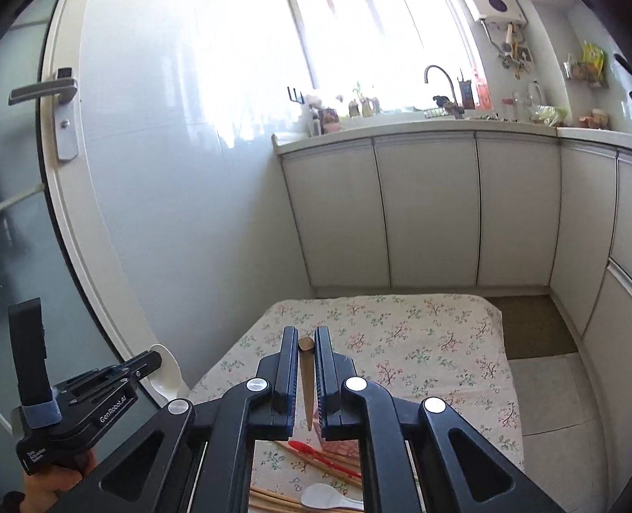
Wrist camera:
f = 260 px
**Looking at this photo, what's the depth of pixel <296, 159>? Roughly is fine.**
1.0m.

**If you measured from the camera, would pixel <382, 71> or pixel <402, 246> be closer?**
Pixel <402, 246>.

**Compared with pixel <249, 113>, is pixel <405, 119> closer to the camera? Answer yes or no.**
No.

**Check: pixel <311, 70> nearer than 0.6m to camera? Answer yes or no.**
No.

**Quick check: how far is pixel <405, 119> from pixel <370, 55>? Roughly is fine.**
0.5m.

